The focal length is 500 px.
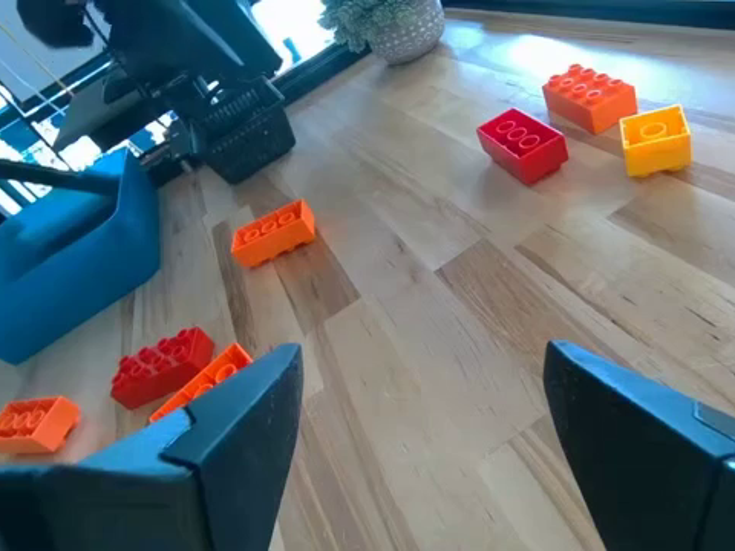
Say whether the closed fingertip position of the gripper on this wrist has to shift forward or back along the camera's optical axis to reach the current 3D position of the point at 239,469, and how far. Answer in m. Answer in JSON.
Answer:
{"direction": "back", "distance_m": 0.038}

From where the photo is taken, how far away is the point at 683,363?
0.195 meters

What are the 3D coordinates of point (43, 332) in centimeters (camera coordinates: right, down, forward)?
(-29.6, 5.3, 45.9)

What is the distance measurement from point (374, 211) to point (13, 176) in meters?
0.497

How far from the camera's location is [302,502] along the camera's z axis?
0.228 meters

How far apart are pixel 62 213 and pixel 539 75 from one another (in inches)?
23.17

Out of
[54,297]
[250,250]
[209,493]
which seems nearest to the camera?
[209,493]

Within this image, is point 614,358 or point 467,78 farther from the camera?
point 467,78

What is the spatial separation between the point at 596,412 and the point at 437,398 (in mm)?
157

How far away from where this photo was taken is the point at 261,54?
35.0cm

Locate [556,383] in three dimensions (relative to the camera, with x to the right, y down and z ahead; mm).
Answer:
(38, 22, 98)

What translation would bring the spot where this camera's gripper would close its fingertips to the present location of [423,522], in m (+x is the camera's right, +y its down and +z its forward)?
(0.009, 0.080, 0.088)

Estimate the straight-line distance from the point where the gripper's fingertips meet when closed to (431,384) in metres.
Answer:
0.140

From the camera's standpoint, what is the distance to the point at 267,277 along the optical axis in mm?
379

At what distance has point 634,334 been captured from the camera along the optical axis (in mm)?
213

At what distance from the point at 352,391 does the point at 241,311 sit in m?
0.135

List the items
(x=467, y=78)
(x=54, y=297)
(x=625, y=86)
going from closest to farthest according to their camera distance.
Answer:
(x=625, y=86) < (x=54, y=297) < (x=467, y=78)

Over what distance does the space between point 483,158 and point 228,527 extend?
0.338 meters

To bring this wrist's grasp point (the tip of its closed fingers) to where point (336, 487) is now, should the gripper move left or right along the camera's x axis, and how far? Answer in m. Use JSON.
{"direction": "left", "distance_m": 0.028}

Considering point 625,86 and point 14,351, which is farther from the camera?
point 14,351

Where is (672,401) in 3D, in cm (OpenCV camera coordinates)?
(4.7, 1.9, 7.4)

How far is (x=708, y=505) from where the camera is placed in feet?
0.194

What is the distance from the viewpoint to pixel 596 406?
83 millimetres

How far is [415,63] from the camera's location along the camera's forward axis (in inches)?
22.47

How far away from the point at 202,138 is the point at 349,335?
1.087 ft

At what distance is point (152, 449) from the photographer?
0.062 metres

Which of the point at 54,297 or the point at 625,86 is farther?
the point at 54,297
